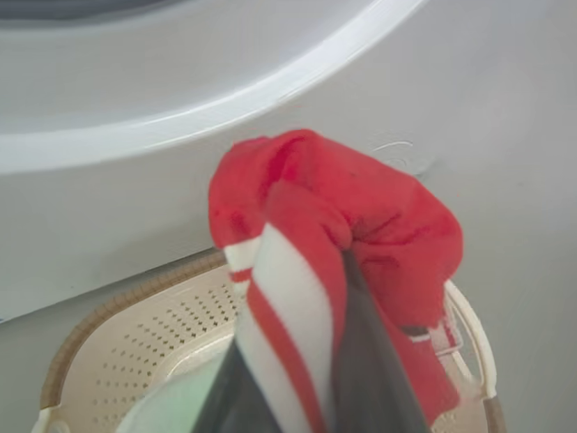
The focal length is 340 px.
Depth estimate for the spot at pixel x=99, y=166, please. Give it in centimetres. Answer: 24.1 centimetres
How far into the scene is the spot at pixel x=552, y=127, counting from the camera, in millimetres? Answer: 538 millimetres
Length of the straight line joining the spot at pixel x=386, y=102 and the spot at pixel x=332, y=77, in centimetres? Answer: 6.8 centimetres
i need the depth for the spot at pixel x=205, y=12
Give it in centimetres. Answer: 19.2 centimetres
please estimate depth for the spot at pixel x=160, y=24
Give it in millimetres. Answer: 191 millimetres
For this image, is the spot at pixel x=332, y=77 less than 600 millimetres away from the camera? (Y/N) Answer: Y
